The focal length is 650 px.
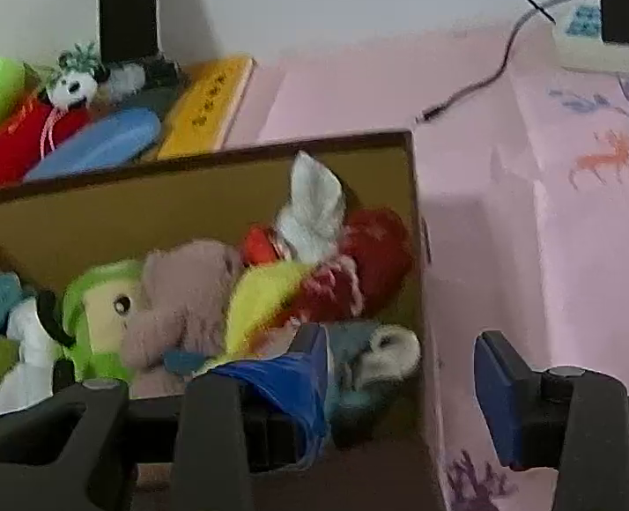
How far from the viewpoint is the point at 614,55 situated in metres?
0.54

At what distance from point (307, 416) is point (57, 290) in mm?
395

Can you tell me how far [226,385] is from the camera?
9.5 centimetres

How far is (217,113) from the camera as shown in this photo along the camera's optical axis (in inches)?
24.63

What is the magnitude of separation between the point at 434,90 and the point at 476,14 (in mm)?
128

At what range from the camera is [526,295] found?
0.39 meters

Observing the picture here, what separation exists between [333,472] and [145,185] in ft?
0.78

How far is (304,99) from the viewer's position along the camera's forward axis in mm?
621

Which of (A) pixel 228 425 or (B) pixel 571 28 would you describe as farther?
(B) pixel 571 28

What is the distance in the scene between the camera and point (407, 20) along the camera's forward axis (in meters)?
0.66

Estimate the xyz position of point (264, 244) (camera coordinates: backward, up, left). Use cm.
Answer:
(-35.6, 0.6, 2.7)

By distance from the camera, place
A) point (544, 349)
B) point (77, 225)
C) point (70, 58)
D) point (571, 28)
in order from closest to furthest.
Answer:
point (544, 349) < point (77, 225) < point (571, 28) < point (70, 58)

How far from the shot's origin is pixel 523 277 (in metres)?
0.40

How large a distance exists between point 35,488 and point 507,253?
386 millimetres

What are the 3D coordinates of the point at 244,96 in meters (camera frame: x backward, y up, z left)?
(-0.652, 0.159, 0.073)

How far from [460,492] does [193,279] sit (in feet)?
0.57

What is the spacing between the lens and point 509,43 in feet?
1.98

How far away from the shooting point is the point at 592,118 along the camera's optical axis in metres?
0.51

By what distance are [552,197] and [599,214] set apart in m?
0.04

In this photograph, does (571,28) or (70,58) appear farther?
(70,58)

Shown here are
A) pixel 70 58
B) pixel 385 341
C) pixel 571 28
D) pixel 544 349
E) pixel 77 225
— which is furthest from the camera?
pixel 70 58

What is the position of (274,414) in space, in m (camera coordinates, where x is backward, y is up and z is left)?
(-0.099, -0.024, 0.006)
